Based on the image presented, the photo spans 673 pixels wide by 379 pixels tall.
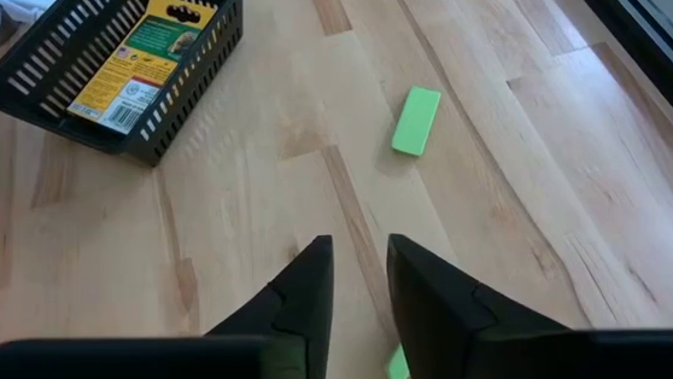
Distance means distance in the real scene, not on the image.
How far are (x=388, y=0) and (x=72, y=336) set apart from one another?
325mm

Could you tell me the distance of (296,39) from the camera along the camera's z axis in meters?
0.310

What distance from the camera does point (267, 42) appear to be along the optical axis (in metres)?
0.310

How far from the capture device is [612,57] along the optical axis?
0.293m

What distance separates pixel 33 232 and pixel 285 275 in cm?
25.1

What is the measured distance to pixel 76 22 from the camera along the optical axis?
0.267 metres

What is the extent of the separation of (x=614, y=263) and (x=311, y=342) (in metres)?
0.236

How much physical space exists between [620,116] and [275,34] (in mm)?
257

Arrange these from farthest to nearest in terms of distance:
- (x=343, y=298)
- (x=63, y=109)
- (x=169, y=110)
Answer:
(x=63, y=109) > (x=169, y=110) > (x=343, y=298)

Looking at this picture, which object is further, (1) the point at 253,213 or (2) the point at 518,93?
(2) the point at 518,93

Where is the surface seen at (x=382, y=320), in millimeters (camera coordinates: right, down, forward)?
(26, 73, 222)

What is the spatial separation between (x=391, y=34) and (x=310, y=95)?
0.085 metres

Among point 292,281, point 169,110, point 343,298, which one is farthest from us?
point 169,110

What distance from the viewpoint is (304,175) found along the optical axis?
0.855 ft

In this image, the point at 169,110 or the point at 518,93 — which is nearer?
the point at 169,110

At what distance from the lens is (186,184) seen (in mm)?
261

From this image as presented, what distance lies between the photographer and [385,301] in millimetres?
226

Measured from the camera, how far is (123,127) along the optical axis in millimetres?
267

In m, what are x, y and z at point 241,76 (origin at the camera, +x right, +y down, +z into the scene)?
(-0.071, -0.085, 0.297)

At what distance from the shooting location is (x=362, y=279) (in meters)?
0.232

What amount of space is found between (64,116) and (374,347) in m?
0.259

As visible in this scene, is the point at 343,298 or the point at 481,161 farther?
the point at 481,161

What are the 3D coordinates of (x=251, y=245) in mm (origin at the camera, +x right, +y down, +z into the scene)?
(-52, 34, 242)
